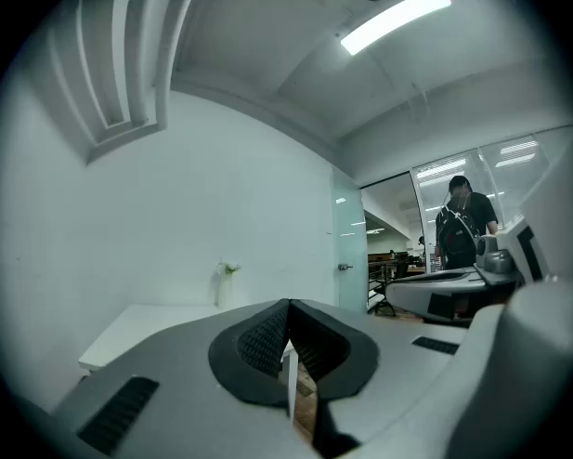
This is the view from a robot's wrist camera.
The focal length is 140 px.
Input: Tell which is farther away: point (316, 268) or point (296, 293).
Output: Point (316, 268)
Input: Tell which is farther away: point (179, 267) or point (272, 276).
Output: Point (272, 276)
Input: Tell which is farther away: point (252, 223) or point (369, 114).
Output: Point (369, 114)
